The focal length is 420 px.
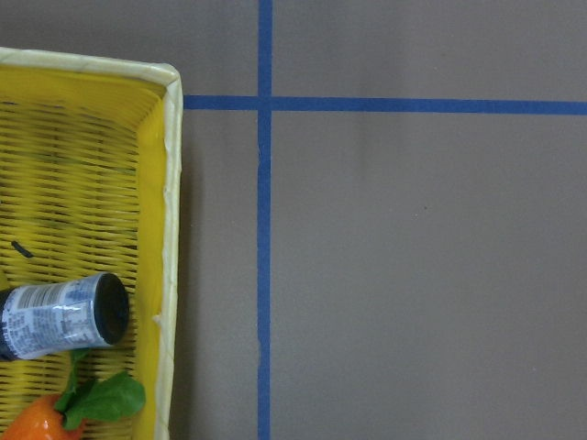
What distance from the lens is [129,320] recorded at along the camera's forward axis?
31.0 cm

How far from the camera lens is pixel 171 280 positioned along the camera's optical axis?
0.247 metres

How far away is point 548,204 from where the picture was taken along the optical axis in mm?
336

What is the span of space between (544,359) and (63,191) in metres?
0.398

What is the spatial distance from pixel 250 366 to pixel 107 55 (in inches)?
9.98

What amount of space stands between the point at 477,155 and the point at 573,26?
0.122 m

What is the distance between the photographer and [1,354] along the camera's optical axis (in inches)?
10.54

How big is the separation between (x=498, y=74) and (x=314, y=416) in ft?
0.994

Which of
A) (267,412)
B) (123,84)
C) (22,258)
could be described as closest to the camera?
(123,84)

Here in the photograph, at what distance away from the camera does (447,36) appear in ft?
1.034

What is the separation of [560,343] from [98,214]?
1.242 ft

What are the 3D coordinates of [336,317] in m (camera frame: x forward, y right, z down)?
(0.333, 0.033, 0.078)

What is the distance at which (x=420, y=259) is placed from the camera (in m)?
0.333

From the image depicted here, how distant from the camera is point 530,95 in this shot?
32.5 centimetres

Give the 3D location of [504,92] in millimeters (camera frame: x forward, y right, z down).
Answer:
(323, 161, -97)

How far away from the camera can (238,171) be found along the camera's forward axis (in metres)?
0.313

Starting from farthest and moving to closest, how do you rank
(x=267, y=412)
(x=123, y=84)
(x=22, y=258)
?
(x=267, y=412) → (x=22, y=258) → (x=123, y=84)

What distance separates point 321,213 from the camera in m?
0.322

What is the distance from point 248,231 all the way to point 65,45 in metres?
0.184

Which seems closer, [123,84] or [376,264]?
[123,84]

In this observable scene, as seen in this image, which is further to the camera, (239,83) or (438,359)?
(438,359)

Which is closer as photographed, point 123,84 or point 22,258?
point 123,84

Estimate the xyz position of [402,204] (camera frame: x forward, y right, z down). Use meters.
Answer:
(0.327, 0.084, -0.010)
